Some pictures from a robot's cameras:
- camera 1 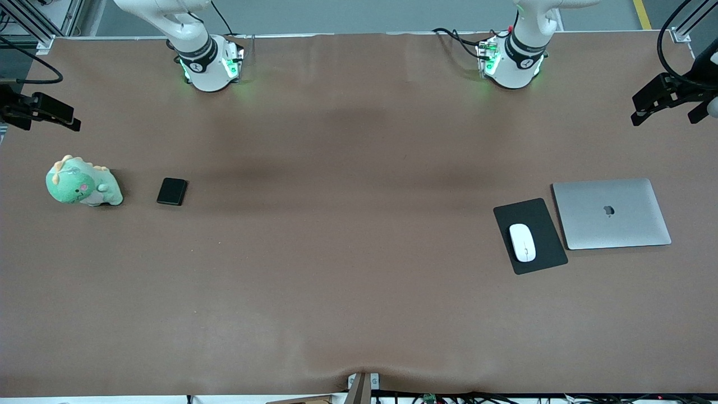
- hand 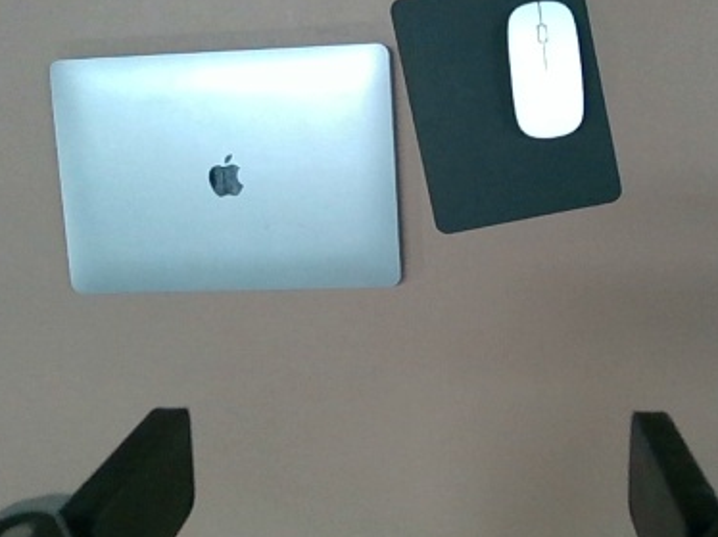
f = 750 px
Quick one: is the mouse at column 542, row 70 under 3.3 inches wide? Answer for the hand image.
yep
